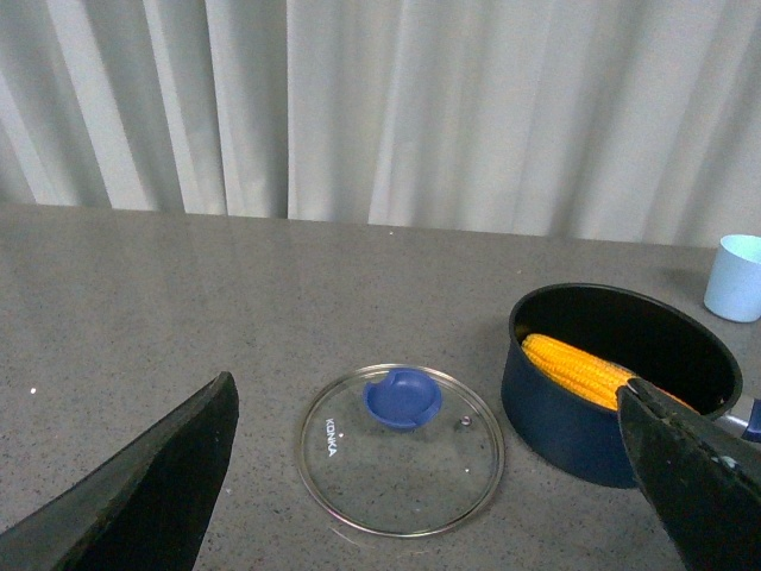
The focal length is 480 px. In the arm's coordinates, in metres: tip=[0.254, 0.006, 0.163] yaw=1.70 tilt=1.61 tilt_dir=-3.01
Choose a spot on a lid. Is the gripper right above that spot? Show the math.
Lid: pixel (400, 449)
Where the gripper would land: below the picture
Error right in the picture: about 0.015 m
Error up in the picture: about 0.200 m
Picture right, in the arm's axes = (cos(yaw), sin(yaw)) = (cos(1.70), sin(1.70)) = (-0.129, 0.992)
Picture up, in the arm's axes = (-sin(yaw), cos(yaw)) = (-0.992, -0.129)
Move = error right * picture right + error up * picture up = 0.015 * (-0.129, 0.992) + 0.200 * (-0.992, -0.129) = (-0.200, -0.011) m
Target = tip + move = (0.254, 0.006) + (-0.200, -0.011) = (0.054, -0.005) m
Distance to move = sqrt((-0.200)^2 + (-0.011)^2) = 0.200 m
Lined up (within 0.02 m)? 0.200 >= 0.02, so no
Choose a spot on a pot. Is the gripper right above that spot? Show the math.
Pot: pixel (571, 411)
Where the gripper would land: below the picture
Error right in the picture: about 0.131 m
Error up in the picture: about 0.175 m
Picture right, in the arm's axes = (cos(yaw), sin(yaw)) = (cos(1.70), sin(1.70)) = (-0.129, 0.992)
Picture up, in the arm's axes = (-sin(yaw), cos(yaw)) = (-0.992, -0.129)
Move = error right * picture right + error up * picture up = 0.131 * (-0.129, 0.992) + 0.175 * (-0.992, -0.129) = (-0.190, 0.107) m
Target = tip + move = (0.254, 0.006) + (-0.190, 0.107) = (0.064, 0.113) m
Distance to move = sqrt((-0.190)^2 + 0.107^2) = 0.218 m
Lined up (within 0.02 m)? 0.218 >= 0.02, so no
